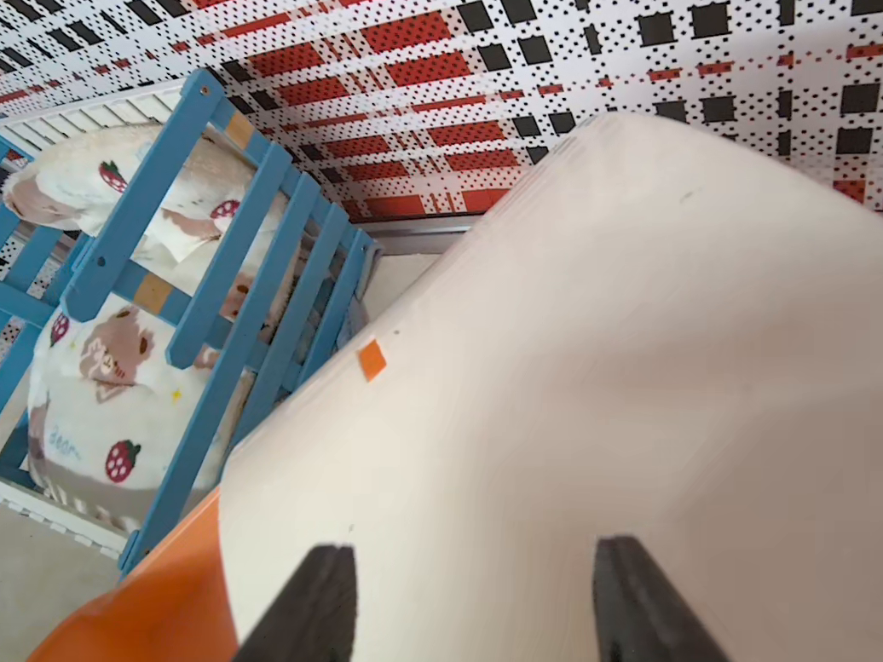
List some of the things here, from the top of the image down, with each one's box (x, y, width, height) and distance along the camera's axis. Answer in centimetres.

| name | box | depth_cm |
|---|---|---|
| strawberry print fabric bag | [3, 124, 283, 138] | 45.2 |
| strawberry print fabric bag | [28, 296, 223, 236] | 44.4 |

